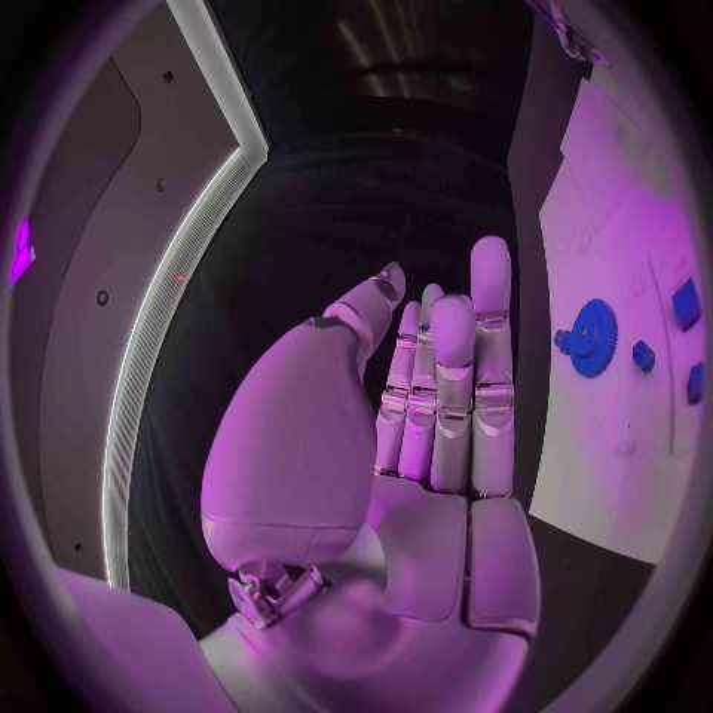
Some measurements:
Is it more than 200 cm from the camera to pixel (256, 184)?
No
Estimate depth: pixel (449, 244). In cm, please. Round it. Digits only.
68
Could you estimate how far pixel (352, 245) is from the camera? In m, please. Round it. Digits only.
0.76
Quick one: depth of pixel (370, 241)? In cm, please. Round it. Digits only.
75
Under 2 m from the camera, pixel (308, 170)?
Yes
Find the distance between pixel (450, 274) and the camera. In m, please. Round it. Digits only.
0.65
